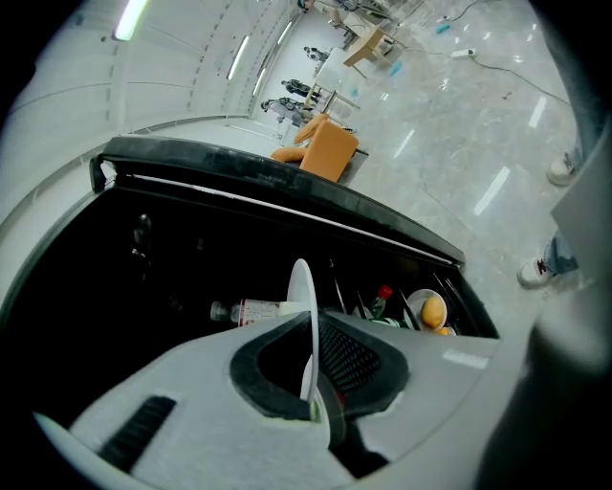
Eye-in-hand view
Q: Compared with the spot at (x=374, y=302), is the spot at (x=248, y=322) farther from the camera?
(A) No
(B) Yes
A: A
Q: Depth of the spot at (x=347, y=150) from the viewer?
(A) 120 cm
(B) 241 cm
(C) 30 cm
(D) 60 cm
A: A
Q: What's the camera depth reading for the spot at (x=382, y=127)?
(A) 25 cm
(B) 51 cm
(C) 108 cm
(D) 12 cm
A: C
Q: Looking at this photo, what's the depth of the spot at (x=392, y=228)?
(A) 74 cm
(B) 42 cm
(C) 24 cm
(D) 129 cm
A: C
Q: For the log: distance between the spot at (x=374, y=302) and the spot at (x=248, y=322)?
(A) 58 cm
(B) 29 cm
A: B
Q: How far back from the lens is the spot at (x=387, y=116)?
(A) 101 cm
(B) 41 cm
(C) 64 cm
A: A
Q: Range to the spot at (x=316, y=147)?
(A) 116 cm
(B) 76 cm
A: A
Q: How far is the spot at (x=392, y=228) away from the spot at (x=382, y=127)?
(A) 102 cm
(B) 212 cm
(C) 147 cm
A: C
